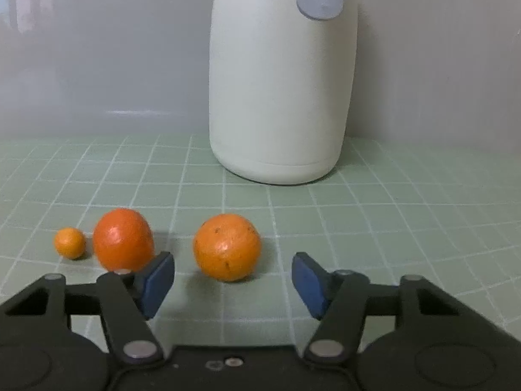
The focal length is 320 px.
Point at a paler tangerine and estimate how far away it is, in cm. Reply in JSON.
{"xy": [227, 246], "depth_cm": 16.3}
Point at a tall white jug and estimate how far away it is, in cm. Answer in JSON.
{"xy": [280, 56], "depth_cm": 20.7}
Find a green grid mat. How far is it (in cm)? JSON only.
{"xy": [391, 217], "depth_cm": 23.1}
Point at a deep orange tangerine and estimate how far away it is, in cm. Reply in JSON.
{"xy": [123, 239], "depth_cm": 16.1}
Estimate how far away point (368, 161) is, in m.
0.31
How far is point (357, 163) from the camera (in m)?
0.30
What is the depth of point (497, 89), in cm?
32.8
